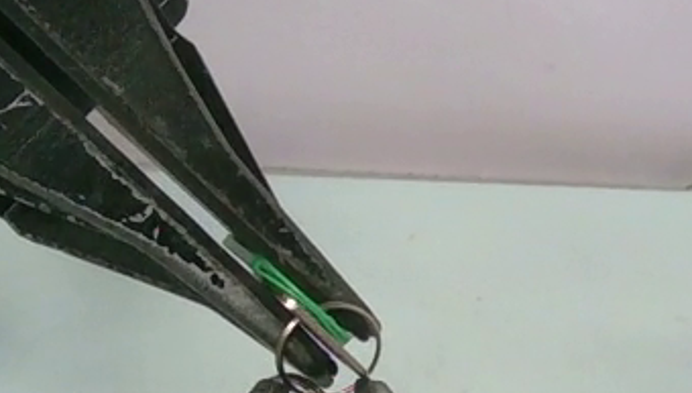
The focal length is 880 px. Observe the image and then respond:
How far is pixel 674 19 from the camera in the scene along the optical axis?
0.800m

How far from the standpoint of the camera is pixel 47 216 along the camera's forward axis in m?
0.175

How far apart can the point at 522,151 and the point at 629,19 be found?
0.154 meters

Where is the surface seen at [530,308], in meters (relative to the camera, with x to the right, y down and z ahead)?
(0.141, 0.087, 0.671)

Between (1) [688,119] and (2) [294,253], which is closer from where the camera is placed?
(2) [294,253]

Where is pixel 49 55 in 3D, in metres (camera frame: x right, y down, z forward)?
(-0.043, -0.020, 0.128)

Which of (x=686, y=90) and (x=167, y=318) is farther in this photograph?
(x=686, y=90)

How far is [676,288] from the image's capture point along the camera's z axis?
2.374 ft

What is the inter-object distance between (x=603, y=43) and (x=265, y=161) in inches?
12.64

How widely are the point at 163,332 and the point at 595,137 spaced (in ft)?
1.610

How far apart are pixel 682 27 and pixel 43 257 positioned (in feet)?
1.904

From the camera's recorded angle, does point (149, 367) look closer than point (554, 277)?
Yes

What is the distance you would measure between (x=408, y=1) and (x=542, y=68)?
0.486 feet

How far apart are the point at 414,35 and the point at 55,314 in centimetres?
37.9

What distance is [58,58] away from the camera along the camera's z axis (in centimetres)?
12.8

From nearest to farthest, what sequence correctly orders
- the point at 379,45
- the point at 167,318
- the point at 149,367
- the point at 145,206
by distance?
1. the point at 145,206
2. the point at 149,367
3. the point at 167,318
4. the point at 379,45

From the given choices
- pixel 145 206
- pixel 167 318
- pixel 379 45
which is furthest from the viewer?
pixel 379 45

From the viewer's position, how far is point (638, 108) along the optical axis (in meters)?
0.856

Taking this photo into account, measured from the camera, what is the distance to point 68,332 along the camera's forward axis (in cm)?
56.6

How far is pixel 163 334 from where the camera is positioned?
57.8 cm

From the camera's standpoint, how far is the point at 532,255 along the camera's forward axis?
72.2cm

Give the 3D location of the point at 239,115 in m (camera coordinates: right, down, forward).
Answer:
(-0.095, -0.070, 0.784)

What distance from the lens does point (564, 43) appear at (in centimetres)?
79.6
